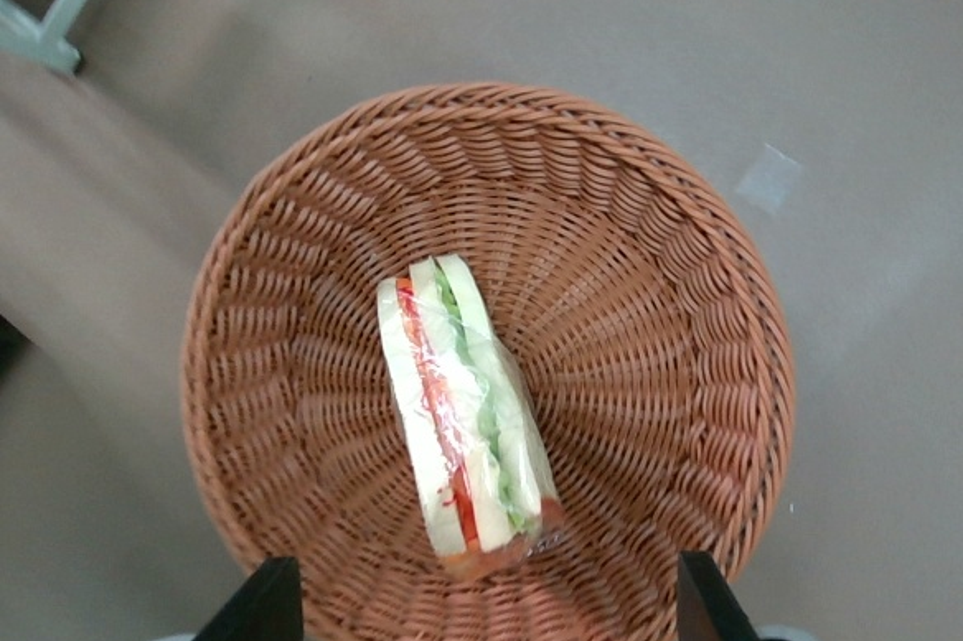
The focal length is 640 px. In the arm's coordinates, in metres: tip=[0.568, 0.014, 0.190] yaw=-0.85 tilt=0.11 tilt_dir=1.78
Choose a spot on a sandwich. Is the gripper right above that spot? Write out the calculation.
Sandwich: at (464, 419)
Going straight down, the gripper lands at: (522, 434)
Gap right in the image ≈ -0.024 m
Gap up in the image ≈ 0.006 m
Image right, in the arm's axes = (cos(yaw), sin(yaw)) = (cos(-0.85), sin(-0.85)) = (0.660, -0.751)
Image up, in the arm's axes = (-sin(yaw), cos(yaw)) = (0.751, 0.660)
Move = gap right · image right + gap up · image up = -0.024 · (0.660, -0.751) + 0.006 · (0.751, 0.660) = (-0.011, 0.022) m
Goal = tip + move = (0.568, 0.014) + (-0.011, 0.022) = (0.557, 0.036) m
Distance to move = √((-0.011)² + 0.022²) = 0.025 m
Lined up (within 0.02 m)? 0.025 ≥ 0.02, so no
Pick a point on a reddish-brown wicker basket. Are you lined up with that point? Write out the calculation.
Reddish-brown wicker basket: at (660, 353)
Going straight down, the gripper lands at: (522, 434)
Gap right in the image ≈ 0.063 m
Gap up in the image ≈ 0.020 m
Image right, in the arm's axes = (cos(yaw), sin(yaw)) = (cos(-0.85), sin(-0.85)) = (0.660, -0.751)
Image up, in the arm's axes = (-sin(yaw), cos(yaw)) = (0.751, 0.660)
Move = gap right · image right + gap up · image up = 0.063 · (0.660, -0.751) + 0.020 · (0.751, 0.660) = (0.057, -0.034) m
Goal = tip + move = (0.568, 0.014) + (0.057, -0.034) = (0.625, -0.020) m
Distance to move = √(0.057² + (-0.034)²) = 0.066 m
Lined up (within 0.02 m)? 0.066 ≥ 0.02, so no
